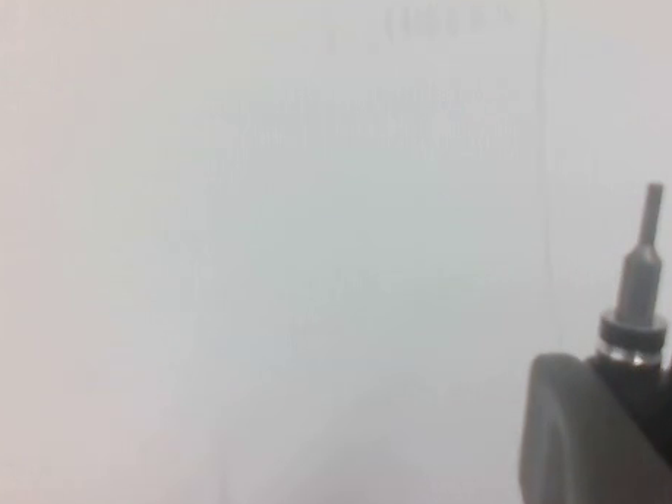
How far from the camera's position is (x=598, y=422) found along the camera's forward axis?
0.318 feet

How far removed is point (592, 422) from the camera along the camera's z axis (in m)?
0.097

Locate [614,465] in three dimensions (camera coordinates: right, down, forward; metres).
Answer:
(0.027, 0.021, 0.088)

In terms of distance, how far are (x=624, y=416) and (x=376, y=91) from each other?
0.492 feet

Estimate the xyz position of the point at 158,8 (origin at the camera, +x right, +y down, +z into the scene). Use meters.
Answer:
(-0.048, -0.066, 0.236)

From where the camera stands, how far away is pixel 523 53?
229 mm

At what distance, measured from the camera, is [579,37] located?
0.227 metres

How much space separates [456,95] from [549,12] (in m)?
0.030

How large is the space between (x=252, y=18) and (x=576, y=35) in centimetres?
8.3

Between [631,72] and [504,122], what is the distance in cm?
3.3

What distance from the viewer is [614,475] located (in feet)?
0.282

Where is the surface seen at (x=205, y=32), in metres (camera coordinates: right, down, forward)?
(-0.035, -0.059, 0.236)

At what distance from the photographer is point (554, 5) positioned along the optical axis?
0.226 meters

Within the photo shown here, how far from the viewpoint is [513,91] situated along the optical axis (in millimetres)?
231

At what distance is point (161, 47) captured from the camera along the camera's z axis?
23.9 cm

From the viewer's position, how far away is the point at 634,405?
122 mm
